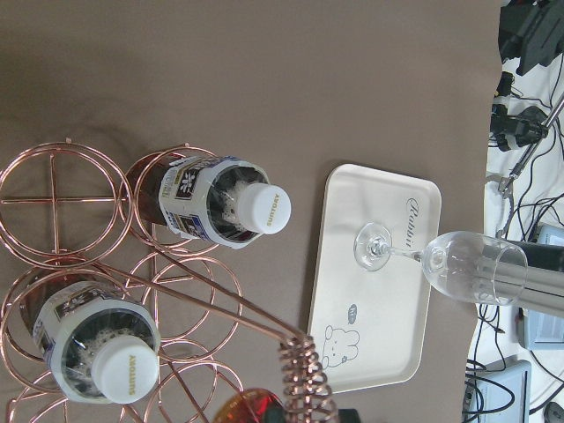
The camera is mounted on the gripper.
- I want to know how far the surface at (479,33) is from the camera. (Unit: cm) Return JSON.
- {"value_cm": 67.0}
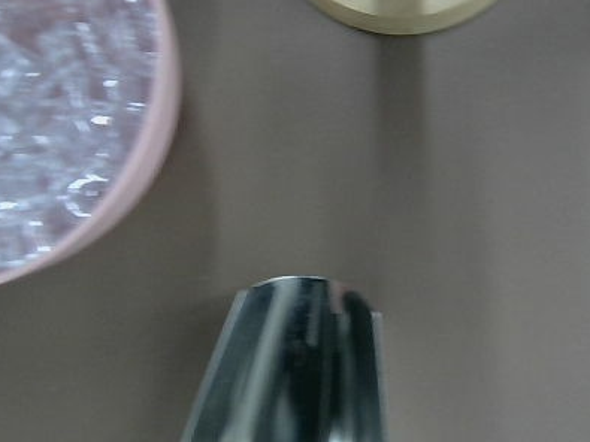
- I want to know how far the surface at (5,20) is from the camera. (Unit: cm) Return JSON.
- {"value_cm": 34.6}
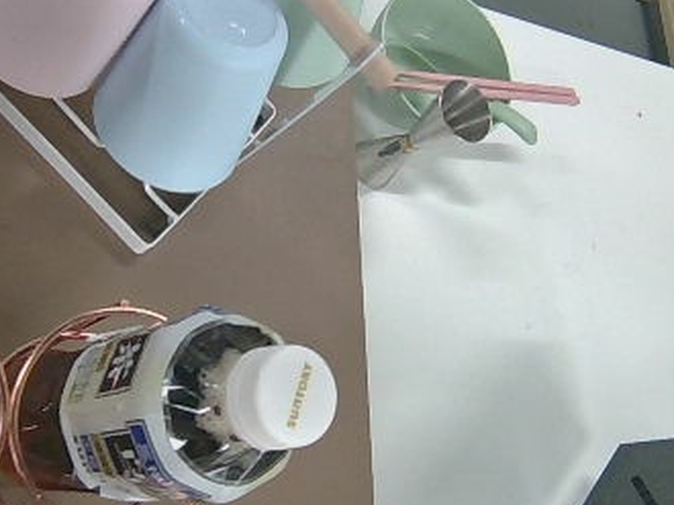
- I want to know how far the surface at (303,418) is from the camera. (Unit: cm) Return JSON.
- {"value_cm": 30.4}
